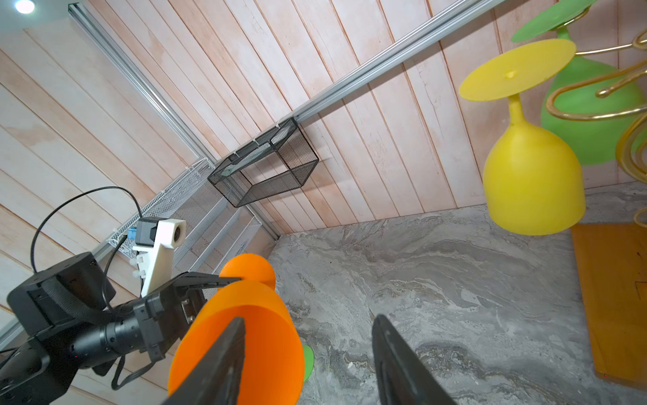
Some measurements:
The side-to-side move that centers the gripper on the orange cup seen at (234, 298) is 48 millimeters to the left.
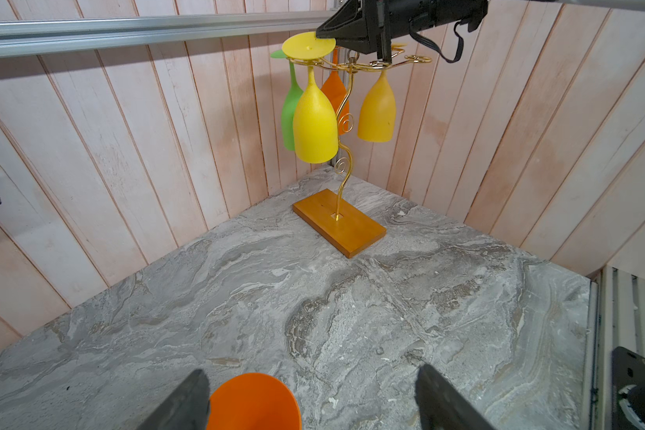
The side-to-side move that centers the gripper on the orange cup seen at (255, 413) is 52 millimeters to the left.
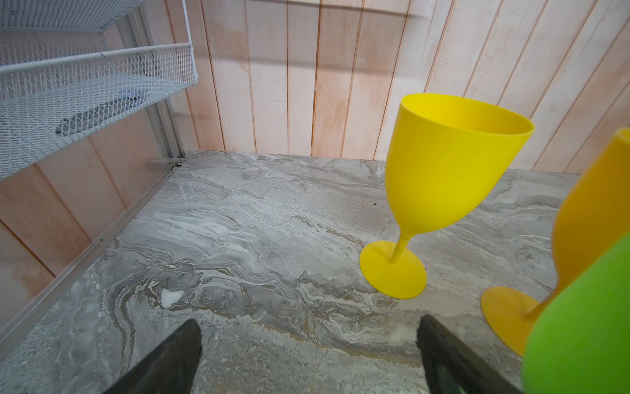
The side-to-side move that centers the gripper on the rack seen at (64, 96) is 193 millimeters to the left.
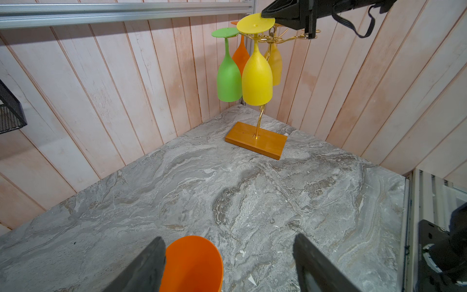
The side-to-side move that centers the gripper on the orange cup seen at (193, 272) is 51 millimeters to the left.
